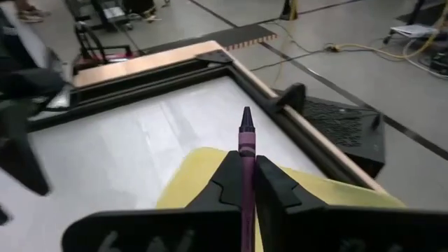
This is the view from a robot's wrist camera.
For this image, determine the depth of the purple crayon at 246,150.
around 105 millimetres
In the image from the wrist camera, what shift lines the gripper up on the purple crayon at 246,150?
1 millimetre to the left, 8 millimetres up
